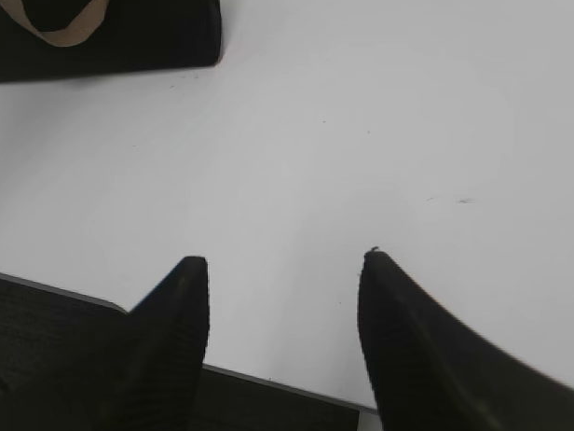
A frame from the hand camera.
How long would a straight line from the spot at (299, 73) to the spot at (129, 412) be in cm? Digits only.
36.3
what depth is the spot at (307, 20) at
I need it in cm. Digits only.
41.5
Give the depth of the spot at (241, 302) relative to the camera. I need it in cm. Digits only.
31.6
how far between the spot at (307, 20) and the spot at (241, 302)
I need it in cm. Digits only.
26.3
